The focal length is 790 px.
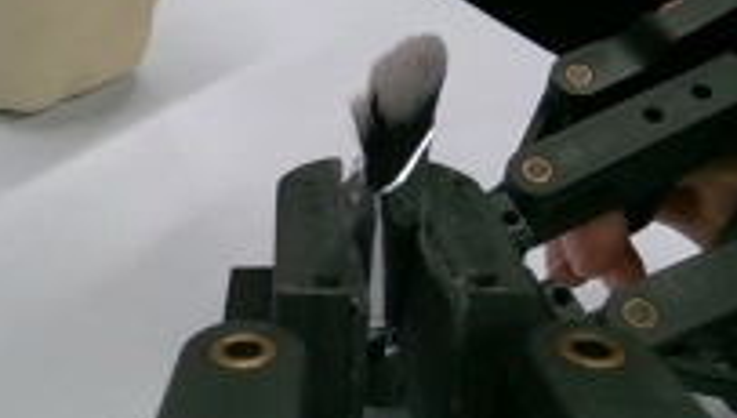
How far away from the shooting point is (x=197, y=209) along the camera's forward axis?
0.933 ft

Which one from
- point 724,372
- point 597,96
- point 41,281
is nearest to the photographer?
point 724,372

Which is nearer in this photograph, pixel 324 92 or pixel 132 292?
pixel 132 292

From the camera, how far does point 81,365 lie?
22.3 centimetres

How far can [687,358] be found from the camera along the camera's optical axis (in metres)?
0.13

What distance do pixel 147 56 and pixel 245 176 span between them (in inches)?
3.11

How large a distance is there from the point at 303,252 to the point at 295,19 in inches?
13.20

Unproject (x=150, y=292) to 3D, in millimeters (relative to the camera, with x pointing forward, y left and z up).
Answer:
(251, 71, -27)

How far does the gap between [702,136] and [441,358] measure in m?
0.09

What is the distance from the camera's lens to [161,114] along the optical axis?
1.029 ft

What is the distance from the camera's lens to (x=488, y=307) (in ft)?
0.27

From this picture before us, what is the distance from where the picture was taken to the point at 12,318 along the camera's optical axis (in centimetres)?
22.5

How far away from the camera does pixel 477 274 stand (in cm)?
8.4

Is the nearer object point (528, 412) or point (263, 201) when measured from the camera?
point (528, 412)

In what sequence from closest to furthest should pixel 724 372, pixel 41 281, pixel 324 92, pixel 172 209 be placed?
pixel 724 372
pixel 41 281
pixel 172 209
pixel 324 92

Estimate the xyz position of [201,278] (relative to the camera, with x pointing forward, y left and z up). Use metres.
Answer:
(0.262, 0.057, -0.023)

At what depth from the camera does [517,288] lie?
82mm

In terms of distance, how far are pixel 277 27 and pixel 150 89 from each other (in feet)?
0.31

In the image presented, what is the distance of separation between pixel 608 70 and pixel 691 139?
0.064 ft

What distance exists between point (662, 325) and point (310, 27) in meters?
0.31

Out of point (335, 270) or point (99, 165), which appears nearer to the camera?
point (335, 270)

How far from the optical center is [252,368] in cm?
7.1

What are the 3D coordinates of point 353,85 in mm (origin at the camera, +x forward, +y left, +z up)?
(380, 8, 60)
